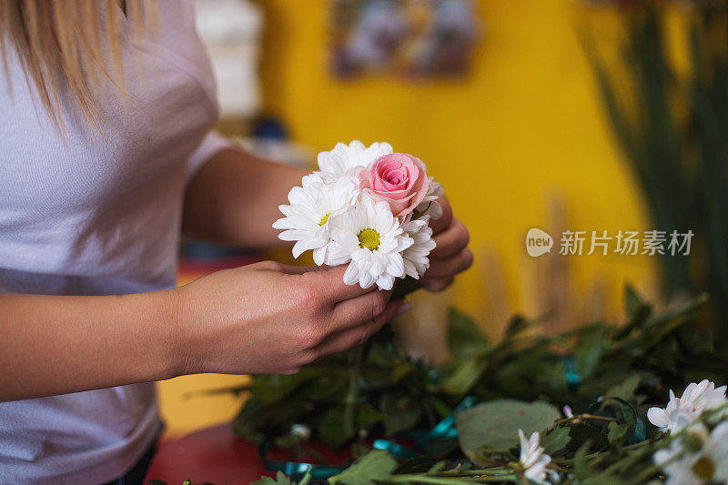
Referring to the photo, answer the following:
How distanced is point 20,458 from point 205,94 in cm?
38

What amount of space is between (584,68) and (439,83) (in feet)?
1.51

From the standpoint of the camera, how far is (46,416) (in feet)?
1.73

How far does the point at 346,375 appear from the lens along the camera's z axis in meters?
0.66

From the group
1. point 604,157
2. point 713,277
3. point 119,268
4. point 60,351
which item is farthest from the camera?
point 604,157

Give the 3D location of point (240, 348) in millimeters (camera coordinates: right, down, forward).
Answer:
(-96, 82, 452)

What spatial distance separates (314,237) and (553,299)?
1.60 meters

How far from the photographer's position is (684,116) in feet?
5.50

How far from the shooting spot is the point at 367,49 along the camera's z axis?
195cm

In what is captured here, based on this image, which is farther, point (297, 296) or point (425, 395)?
point (425, 395)

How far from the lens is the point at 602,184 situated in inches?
74.1

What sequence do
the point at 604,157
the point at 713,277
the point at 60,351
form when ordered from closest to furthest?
the point at 60,351 → the point at 713,277 → the point at 604,157

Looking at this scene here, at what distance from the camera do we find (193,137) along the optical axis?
594 mm

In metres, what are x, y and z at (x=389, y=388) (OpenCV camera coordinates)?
(0.03, 0.16, 0.63)

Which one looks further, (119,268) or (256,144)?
(256,144)

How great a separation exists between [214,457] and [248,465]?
1.8 inches

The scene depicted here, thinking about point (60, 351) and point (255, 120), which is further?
point (255, 120)

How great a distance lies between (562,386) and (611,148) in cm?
141

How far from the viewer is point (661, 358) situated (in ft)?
2.10

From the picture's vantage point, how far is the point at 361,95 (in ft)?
6.72

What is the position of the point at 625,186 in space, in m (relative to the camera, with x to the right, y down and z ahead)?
(0.83, -0.18, 1.85)

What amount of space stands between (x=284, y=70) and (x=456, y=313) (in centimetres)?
161

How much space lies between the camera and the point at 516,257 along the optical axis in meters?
2.01
